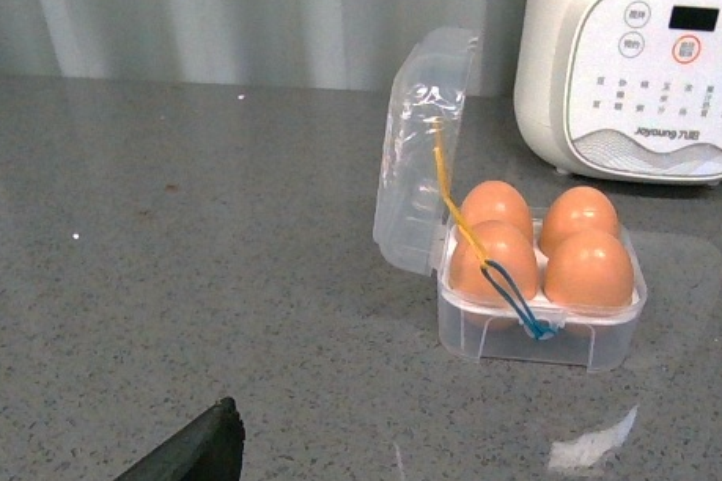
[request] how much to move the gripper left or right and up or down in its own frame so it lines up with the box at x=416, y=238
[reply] 20 millimeters to the left; 54 millimeters down
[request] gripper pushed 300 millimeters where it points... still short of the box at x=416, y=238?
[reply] no
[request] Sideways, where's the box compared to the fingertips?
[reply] 20 millimeters to the left
